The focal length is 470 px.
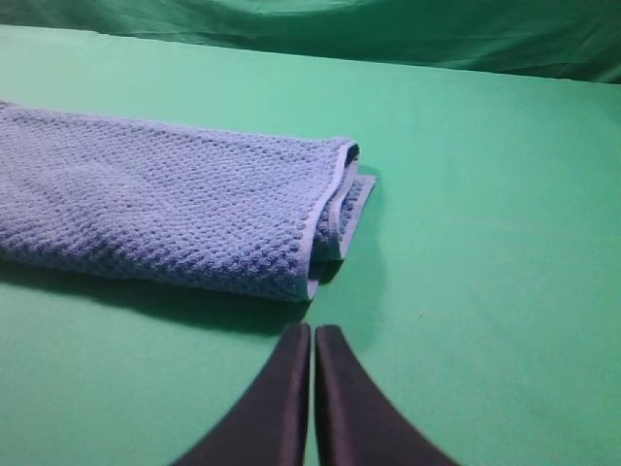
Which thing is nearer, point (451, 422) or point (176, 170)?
point (451, 422)

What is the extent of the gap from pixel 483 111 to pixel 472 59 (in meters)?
0.162

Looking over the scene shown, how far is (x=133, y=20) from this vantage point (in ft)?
2.287

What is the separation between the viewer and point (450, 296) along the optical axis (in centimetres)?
31.6

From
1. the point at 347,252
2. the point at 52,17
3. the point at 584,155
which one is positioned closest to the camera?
the point at 347,252

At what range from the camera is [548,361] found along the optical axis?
0.918 ft

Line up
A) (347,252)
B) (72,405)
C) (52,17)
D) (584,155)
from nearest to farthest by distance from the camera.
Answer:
1. (72,405)
2. (347,252)
3. (584,155)
4. (52,17)

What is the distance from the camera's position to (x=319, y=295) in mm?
311

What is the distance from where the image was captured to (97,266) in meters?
0.310

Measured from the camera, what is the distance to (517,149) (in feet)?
1.573

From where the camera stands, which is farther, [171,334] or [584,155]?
[584,155]

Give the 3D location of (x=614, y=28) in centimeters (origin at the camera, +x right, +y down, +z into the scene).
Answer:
(39.0, -25.6, 61.0)

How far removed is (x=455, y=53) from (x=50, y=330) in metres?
0.607

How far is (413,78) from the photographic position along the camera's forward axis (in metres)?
0.616

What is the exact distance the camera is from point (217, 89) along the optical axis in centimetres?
55.3

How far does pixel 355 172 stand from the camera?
1.352 ft

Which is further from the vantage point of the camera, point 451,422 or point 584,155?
point 584,155

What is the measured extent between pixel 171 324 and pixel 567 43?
0.625 meters

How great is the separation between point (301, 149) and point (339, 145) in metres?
0.036

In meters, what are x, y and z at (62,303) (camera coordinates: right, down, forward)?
(-0.152, 0.046, 0.298)

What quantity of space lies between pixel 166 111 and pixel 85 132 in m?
0.095

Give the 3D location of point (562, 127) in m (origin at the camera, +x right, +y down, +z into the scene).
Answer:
(0.278, -0.112, 0.526)

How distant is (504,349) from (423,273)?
72 mm
